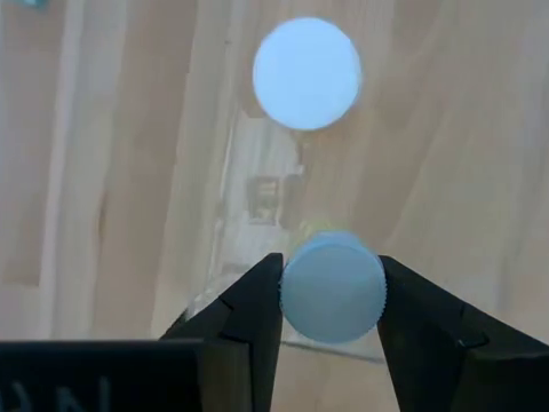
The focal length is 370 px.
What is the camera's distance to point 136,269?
290 millimetres

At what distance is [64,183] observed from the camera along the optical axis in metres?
0.288

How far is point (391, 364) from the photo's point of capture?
0.087 meters

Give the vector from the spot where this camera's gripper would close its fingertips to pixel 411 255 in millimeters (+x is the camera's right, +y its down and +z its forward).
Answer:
(67, 10, 115)

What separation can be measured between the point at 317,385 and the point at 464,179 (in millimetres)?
189

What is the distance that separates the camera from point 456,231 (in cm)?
21.8

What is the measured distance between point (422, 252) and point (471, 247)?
1.18 inches

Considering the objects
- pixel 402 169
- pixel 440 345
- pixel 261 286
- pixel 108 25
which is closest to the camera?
pixel 440 345

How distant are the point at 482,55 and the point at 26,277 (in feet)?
1.172

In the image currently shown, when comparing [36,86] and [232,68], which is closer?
[232,68]

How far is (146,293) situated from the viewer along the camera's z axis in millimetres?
291

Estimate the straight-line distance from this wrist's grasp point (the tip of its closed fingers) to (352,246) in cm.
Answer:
2.5

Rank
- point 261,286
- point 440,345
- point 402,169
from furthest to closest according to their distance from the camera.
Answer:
point 402,169 > point 261,286 > point 440,345

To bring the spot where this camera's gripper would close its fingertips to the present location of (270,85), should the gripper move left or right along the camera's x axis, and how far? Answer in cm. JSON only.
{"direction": "left", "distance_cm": 1.9}

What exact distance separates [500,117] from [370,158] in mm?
79

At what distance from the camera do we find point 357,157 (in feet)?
0.721

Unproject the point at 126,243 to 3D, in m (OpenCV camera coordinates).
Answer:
(-0.112, 0.028, 0.288)

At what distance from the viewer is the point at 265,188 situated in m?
0.228

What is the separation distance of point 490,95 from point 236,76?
14.9 cm

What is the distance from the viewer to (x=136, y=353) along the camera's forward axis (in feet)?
0.120

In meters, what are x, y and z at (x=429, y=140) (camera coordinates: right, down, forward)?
(0.092, -0.039, 0.214)

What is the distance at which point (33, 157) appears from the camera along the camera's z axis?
288 millimetres

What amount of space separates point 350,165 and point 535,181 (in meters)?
0.143

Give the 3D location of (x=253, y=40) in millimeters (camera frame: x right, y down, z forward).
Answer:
(-12, -97, 218)

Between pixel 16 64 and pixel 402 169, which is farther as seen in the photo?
pixel 16 64

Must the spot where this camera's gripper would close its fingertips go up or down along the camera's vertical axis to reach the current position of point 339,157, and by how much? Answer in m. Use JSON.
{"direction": "up", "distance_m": 0.049}

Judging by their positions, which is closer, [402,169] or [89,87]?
[402,169]
